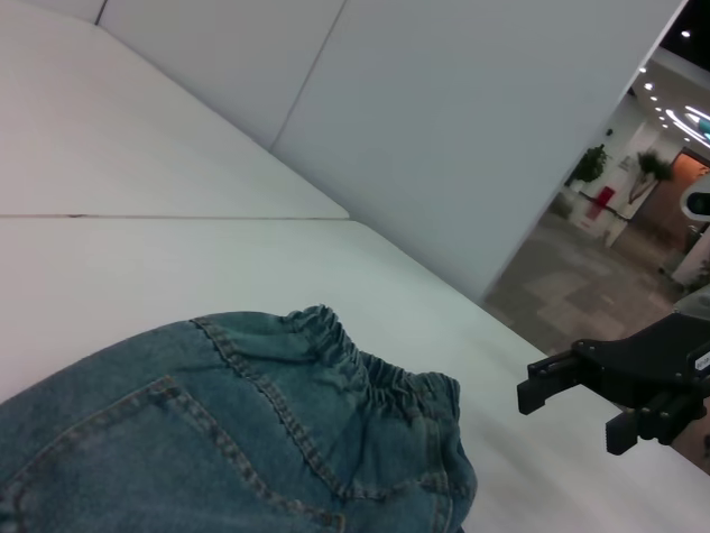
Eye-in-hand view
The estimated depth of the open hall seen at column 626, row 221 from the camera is 4581 mm.
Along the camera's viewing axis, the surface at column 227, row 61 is 1008 mm out.
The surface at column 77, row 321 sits 399 mm from the camera.
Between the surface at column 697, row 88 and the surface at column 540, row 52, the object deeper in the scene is the surface at column 697, row 88.
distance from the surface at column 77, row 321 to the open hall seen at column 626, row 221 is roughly 4630 mm
